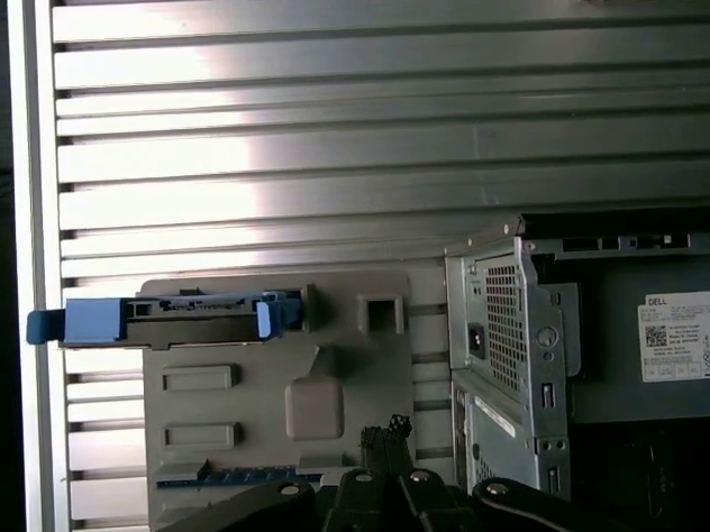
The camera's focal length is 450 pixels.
In the comparison between the disk near (183, 319) and the spot at pixel (631, 90), the closer to the camera is the disk near (183, 319).
The depth of the spot at pixel (517, 277) is 20.9 centimetres.
The spot at pixel (454, 78) and the spot at pixel (599, 292) differ in depth, and the closer of them is the spot at pixel (599, 292).
